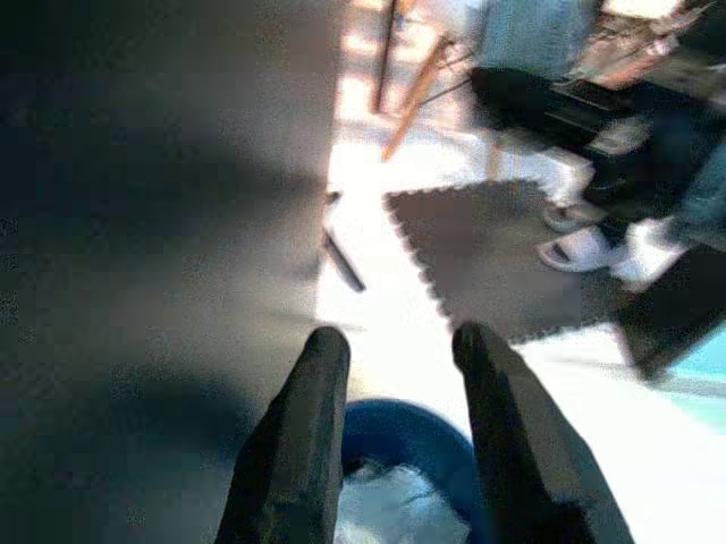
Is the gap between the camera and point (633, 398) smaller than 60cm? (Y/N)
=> N
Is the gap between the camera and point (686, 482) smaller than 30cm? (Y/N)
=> N
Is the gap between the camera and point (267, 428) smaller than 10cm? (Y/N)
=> Y
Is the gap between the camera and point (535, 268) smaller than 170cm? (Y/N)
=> Y
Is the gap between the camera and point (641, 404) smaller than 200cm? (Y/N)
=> Y
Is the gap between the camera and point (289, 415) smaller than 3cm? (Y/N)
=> N
